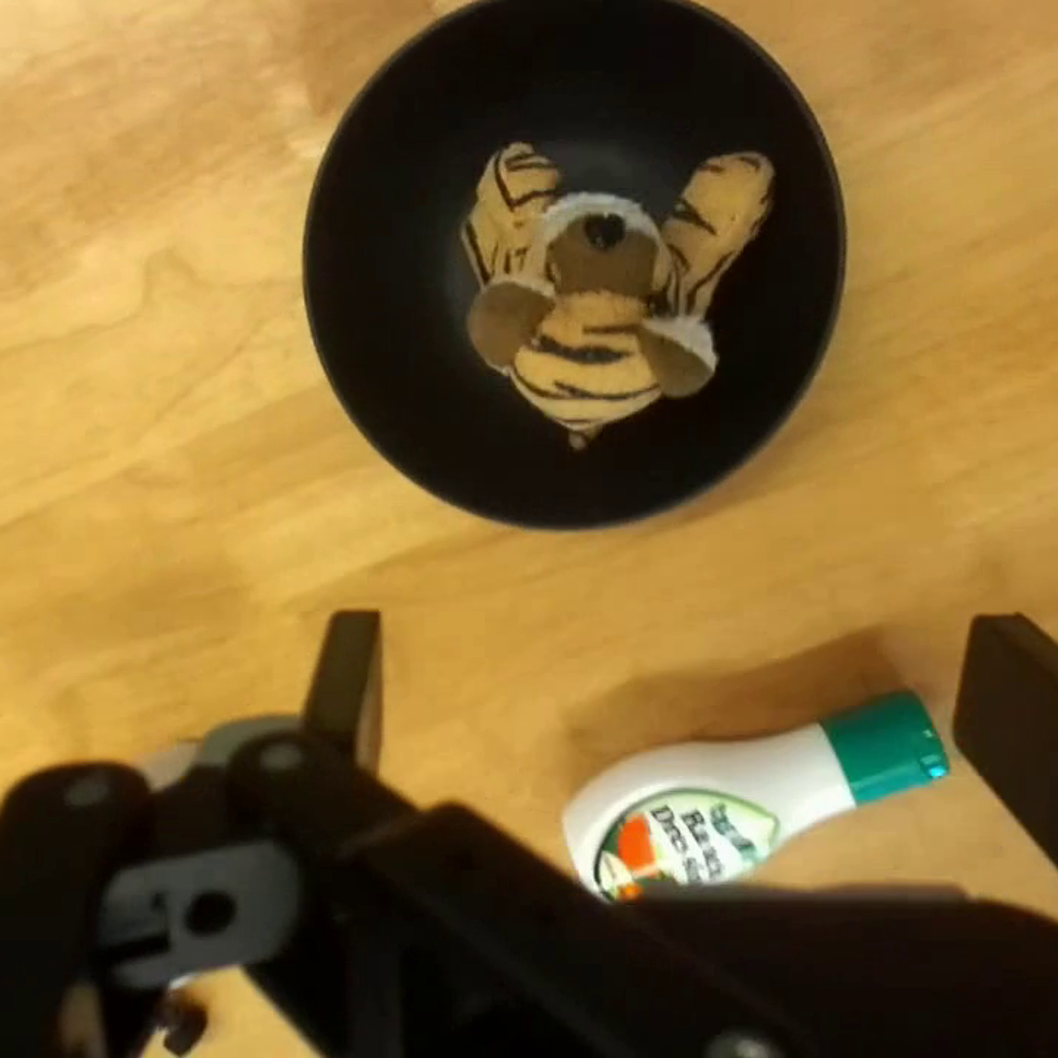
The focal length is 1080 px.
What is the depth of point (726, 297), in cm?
39.1
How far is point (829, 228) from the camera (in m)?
0.339
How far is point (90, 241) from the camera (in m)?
0.422
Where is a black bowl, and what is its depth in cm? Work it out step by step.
Position in the image: (628, 83)
Edge pixels: (304, 264), (844, 264)
Size in pixels = 844 - 304 = 540 px
Physical size: about 17.3 cm
Depth = focal length * physical size / size in pixels = 1080 * 17.3 / 540 = 34.6 cm
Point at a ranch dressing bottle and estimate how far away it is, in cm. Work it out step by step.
Position in the image: (686, 813)
Edge pixels: (743, 740), (769, 853)
Size in pixels = sqrt((769 - 743)^2 + (853 - 740)^2) = 116 px
Physical size: about 4.4 cm
Depth = focal length * physical size / size in pixels = 1080 * 4.4 / 116 = 41.0 cm
